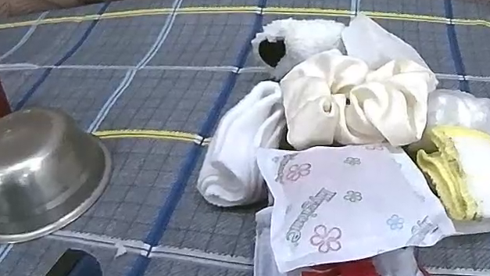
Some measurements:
1. The flower-printed tissue pack would linger in the frame longest under a pan in which direction, right or left?
right
2. Ignoring the half of the frame that the flower-printed tissue pack is in, which half remains to look at, left or right?
left
